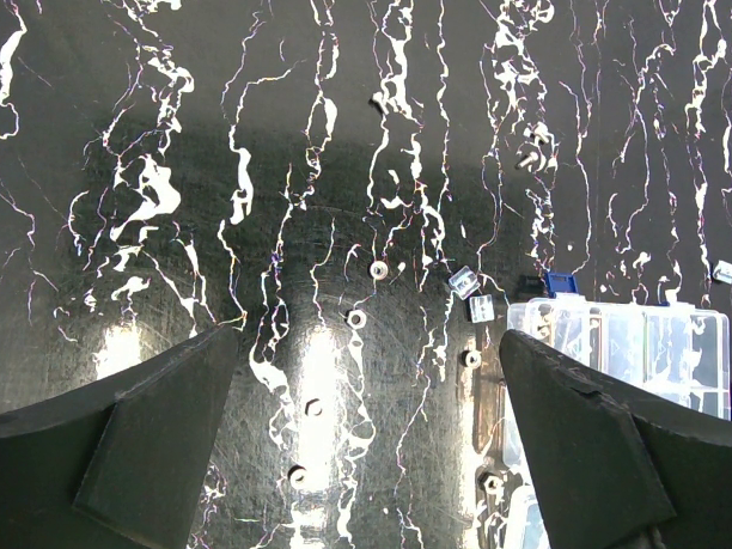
1. If you measured straight from the spot at 56,403 to the spot at 239,38 with a ruler, what would you get?
A: 58.2 centimeters
B: 30.7 centimeters
B: 30.7 centimeters
2. From the camera's point of view, is the spot at 124,445 or the spot at 400,392 farther away?
A: the spot at 124,445
B: the spot at 400,392
B: the spot at 400,392
3. The spot at 374,469 — depth?
A: 51.2 centimeters
B: 32.9 centimeters
C: 79.7 centimeters
D: 21.1 centimeters
B: 32.9 centimeters
